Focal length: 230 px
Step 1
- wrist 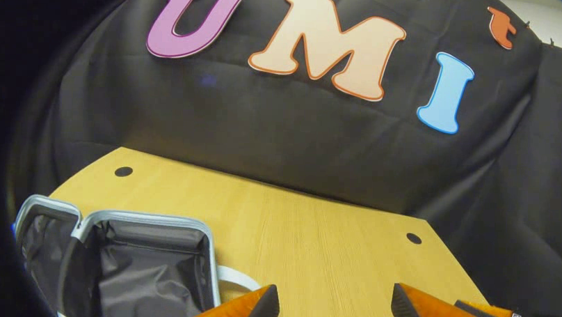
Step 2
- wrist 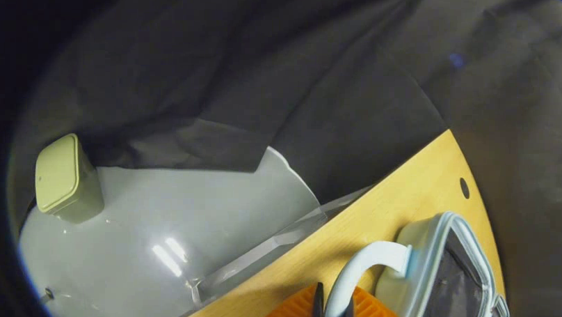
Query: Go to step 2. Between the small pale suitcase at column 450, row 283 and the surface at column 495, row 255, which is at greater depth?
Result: surface at column 495, row 255
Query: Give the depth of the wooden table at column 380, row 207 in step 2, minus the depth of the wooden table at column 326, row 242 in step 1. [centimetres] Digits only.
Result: -24.3
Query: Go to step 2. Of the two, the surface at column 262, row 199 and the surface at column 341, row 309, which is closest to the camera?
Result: surface at column 341, row 309
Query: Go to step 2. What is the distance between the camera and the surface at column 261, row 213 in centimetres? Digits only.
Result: 76.1
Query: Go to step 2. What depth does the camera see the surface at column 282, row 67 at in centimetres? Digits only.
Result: 50.3
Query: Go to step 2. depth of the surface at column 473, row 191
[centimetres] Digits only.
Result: 39.4
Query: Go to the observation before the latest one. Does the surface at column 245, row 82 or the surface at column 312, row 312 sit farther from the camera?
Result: surface at column 245, row 82
